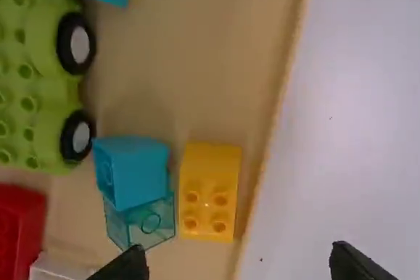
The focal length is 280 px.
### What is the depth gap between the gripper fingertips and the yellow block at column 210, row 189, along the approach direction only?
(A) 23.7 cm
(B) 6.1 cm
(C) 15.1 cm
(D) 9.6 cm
(B) 6.1 cm

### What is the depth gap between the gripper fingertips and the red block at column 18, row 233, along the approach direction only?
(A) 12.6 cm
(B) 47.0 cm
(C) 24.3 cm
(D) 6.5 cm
(D) 6.5 cm

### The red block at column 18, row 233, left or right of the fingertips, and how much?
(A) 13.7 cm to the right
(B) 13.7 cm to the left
(B) 13.7 cm to the left

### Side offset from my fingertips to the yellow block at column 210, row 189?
1.6 cm to the left.

